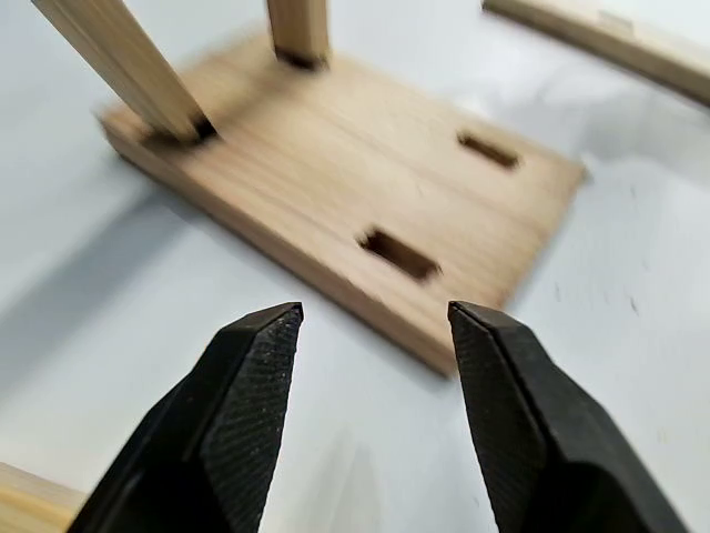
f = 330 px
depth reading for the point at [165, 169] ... 175 millimeters
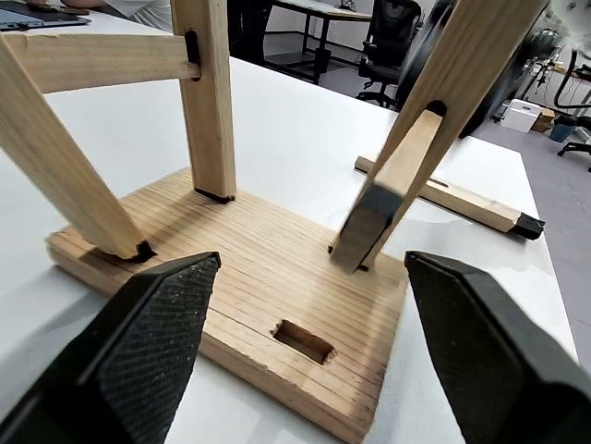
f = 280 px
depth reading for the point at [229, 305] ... 159 millimeters
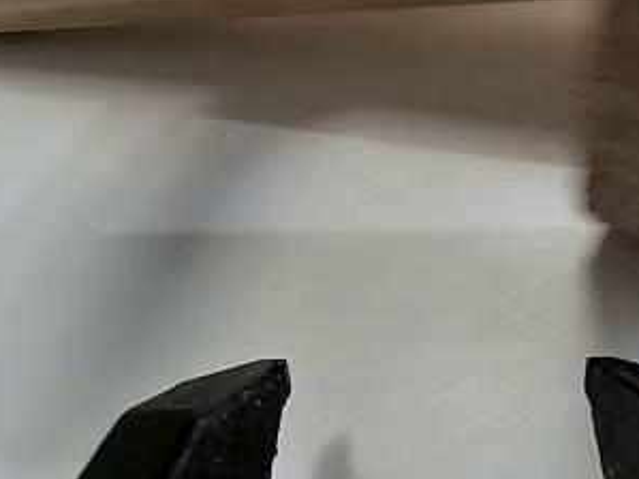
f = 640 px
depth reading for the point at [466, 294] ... 119 millimeters
